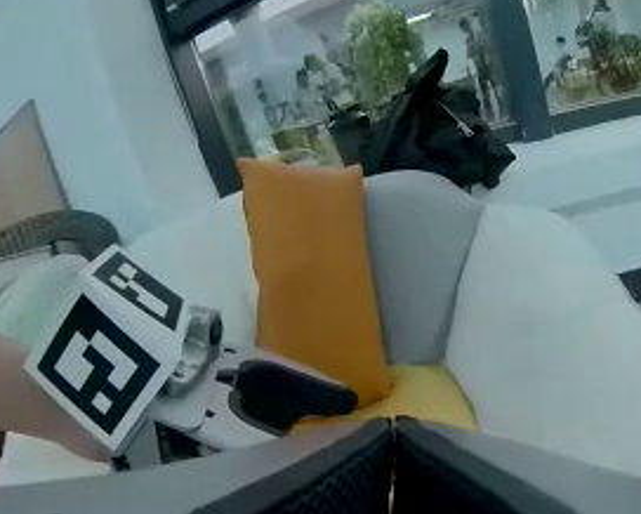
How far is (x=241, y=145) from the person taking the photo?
1.153 m

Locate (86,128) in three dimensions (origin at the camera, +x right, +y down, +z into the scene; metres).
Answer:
(-0.625, -0.324, 0.853)

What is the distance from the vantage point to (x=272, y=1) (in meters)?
0.918

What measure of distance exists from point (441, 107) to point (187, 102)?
0.764 metres

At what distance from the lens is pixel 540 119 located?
73.1cm

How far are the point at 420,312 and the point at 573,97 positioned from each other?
790 millimetres

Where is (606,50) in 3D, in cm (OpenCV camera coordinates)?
(74.8, -56.8, 67.5)

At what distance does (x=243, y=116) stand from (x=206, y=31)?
0.979 ft

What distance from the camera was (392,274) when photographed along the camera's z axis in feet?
1.707

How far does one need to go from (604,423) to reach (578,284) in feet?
0.529

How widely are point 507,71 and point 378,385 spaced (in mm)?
775

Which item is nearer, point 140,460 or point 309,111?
point 140,460

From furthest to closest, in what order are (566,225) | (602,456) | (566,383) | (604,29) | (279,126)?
(279,126) > (604,29) > (566,225) > (566,383) > (602,456)

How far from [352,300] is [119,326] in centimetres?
31.9

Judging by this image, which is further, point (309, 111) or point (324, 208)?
point (309, 111)

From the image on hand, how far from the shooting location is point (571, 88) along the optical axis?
74.8cm

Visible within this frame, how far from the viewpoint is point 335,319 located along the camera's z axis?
0.444 meters

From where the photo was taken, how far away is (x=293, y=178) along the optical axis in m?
0.490

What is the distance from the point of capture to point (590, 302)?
30.7 cm

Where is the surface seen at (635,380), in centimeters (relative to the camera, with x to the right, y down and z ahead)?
(27.2, 11.5, 22.9)

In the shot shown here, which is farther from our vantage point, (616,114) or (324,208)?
(616,114)

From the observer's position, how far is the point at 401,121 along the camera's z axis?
0.619 metres

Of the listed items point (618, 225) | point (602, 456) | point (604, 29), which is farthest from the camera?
point (604, 29)
